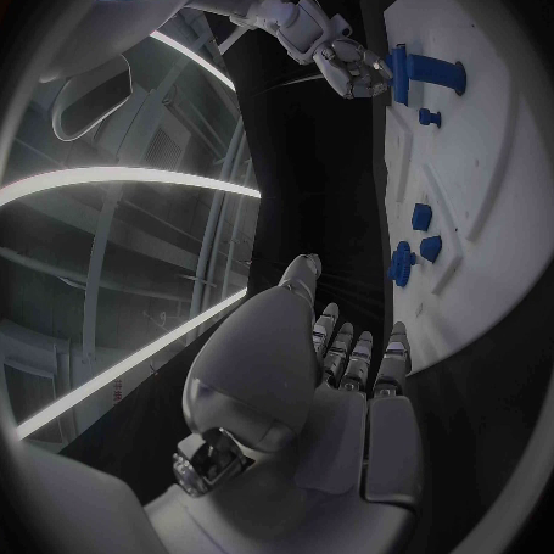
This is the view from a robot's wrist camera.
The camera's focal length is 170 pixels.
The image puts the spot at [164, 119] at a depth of 1.77 meters.
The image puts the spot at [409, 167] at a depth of 0.16 meters.
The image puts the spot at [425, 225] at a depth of 0.11 meters.
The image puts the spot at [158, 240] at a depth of 2.00 meters.
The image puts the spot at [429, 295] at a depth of 0.12 meters.
